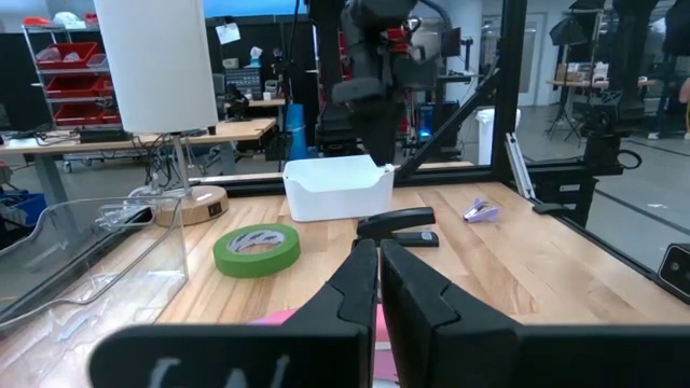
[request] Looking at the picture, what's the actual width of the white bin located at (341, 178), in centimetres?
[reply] 18 centimetres
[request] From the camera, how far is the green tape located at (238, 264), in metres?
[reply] 0.45 metres
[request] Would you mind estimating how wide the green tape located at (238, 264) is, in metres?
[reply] 0.11 metres
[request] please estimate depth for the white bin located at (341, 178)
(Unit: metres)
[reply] 0.70 metres
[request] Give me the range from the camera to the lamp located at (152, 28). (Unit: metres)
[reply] 0.52 metres
